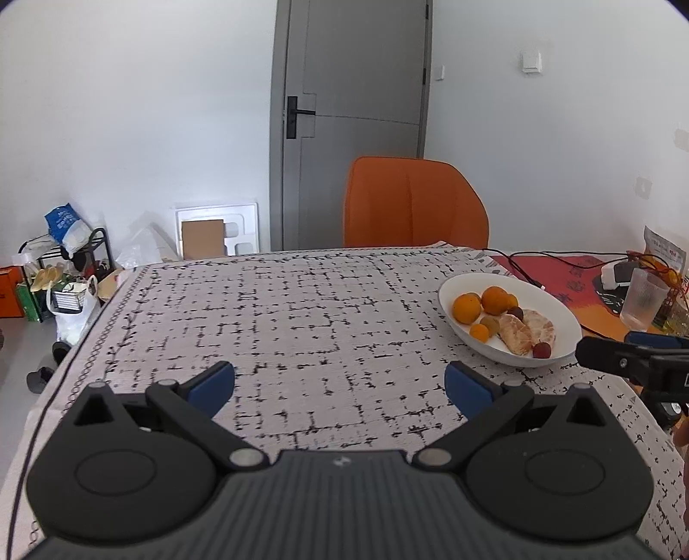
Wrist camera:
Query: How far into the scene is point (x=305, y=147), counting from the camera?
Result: 63 inches
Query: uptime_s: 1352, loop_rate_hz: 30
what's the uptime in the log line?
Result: The uptime is 1352 s.
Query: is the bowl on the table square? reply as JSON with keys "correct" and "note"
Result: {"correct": false, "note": "The bowl on the table is round, not square."}
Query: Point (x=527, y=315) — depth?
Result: 16 inches
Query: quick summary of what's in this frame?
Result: A dark gripper reaches over a table with a patterned cloth and a white bowl of fruit, with a chair and a closed door behind it.
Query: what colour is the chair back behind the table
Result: The chair back is orange.
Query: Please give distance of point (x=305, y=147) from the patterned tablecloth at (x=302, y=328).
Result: 58 inches
